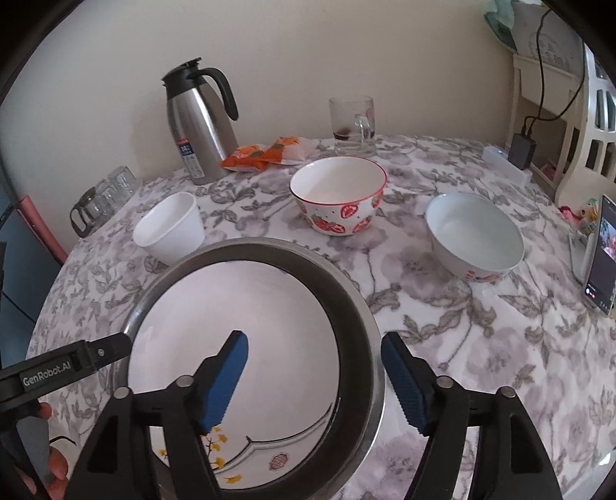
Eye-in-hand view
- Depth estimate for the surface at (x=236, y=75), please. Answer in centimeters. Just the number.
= 39.0
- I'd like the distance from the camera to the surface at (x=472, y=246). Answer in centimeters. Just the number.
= 22.4
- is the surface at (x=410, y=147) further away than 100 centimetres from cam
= No
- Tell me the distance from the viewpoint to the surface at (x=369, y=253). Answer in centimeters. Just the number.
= 25.8
